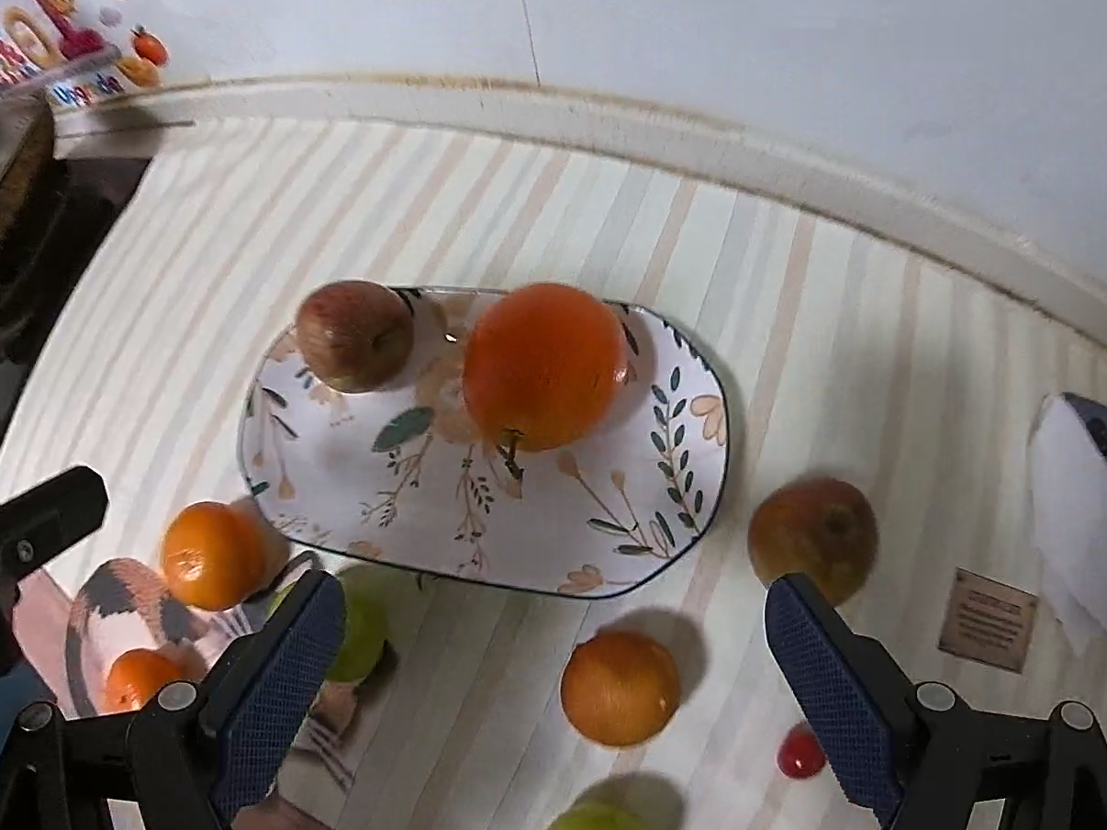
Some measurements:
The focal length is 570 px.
Q1. In a mirror-image copy of the picture, is the large orange fruit at (544, 355) farther left than the brownish fruit at (355, 330)?
A) yes
B) no
A1. A

Q2. If the camera image is displayed rotated a half-turn, which side, left or right, would the small orange at (620, 678) be on relative to the brownish fruit at (355, 330)?
A) left
B) right
A2. A

